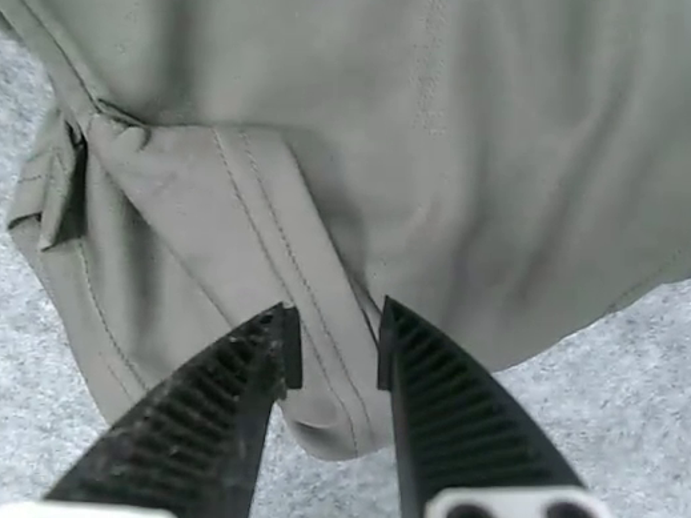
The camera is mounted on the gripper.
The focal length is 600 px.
Does the spot at (212,140) lie farther from the camera than the spot at (370,410)?
Answer: no
From the camera's point of view, is the spot at (337,172) or the spot at (382,506) farther away?
Answer: the spot at (382,506)
How far back from the lens is the spot at (553,185)? Round it.
Answer: ~0.18 m
